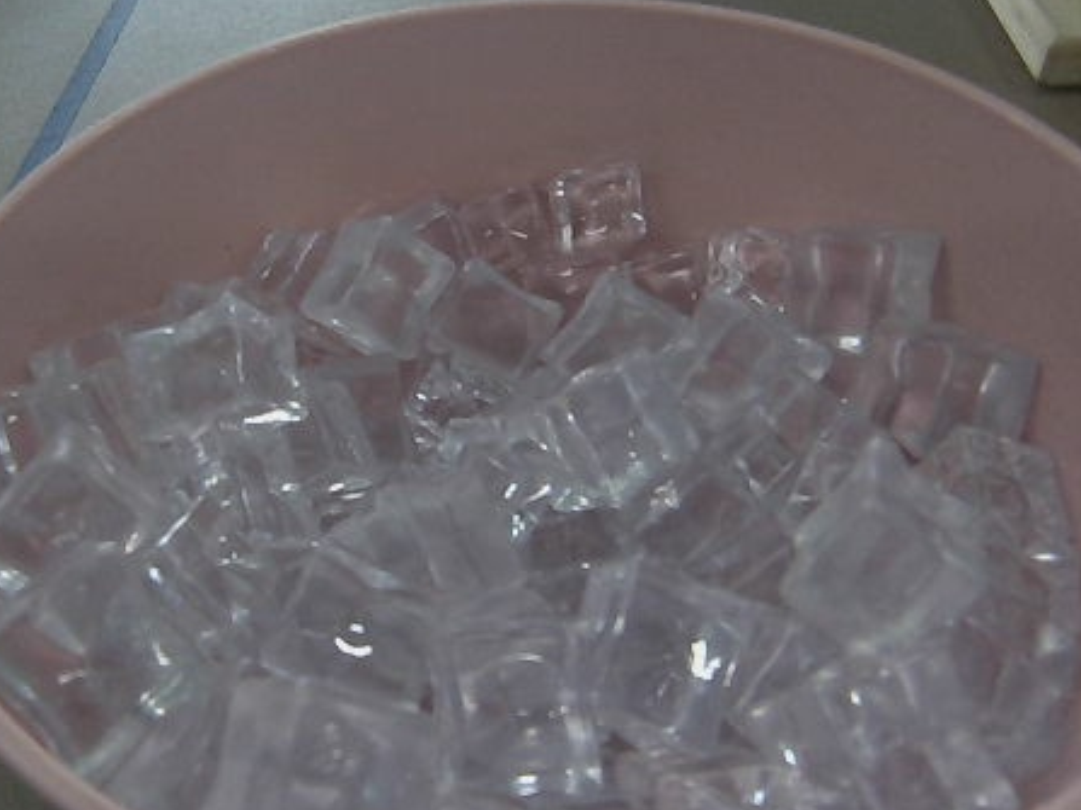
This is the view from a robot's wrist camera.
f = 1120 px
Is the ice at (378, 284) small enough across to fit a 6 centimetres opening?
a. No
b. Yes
b
